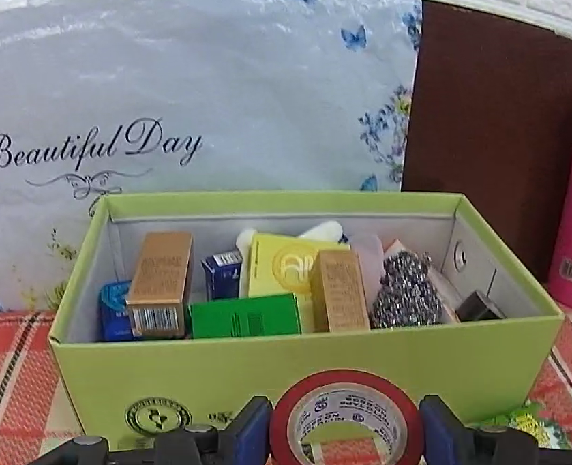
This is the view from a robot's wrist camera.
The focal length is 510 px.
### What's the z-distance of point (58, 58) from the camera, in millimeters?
310

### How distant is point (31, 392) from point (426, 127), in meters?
0.344

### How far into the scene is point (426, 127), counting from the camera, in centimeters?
37.7

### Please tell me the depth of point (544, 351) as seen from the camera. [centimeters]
26.5

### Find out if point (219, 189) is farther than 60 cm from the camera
No

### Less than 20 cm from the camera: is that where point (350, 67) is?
No

